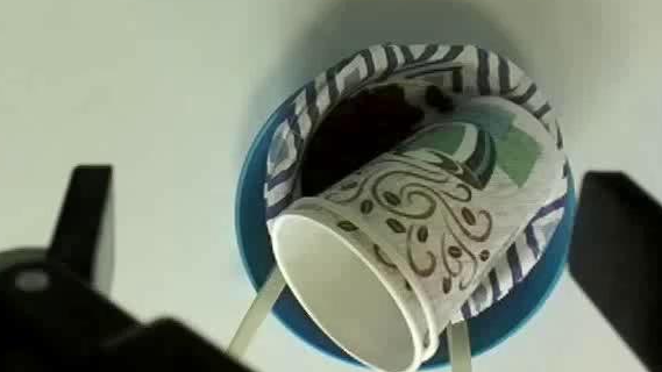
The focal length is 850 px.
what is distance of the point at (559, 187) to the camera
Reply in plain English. Depth: 44.1cm.
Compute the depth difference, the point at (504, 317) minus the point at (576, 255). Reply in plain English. It's 33.0cm deeper.
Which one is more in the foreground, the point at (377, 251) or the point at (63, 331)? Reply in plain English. The point at (63, 331) is closest.
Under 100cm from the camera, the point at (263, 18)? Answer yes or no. Yes
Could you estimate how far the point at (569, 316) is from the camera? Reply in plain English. The camera is 56.0cm from the point at (569, 316).
